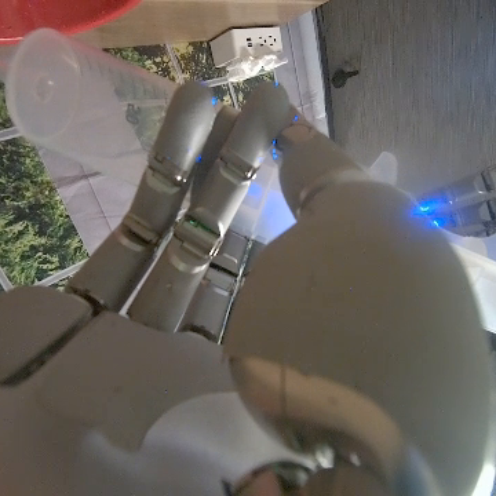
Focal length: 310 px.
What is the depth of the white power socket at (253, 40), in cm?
62.4
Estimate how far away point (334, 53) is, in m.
1.675
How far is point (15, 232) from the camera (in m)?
0.441
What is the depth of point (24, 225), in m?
0.447
